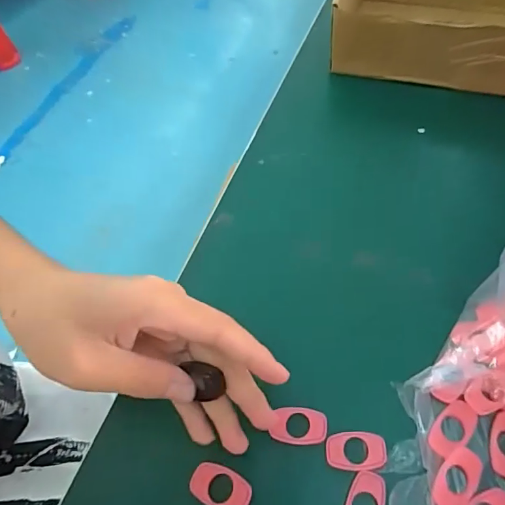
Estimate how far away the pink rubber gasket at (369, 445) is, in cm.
22.3
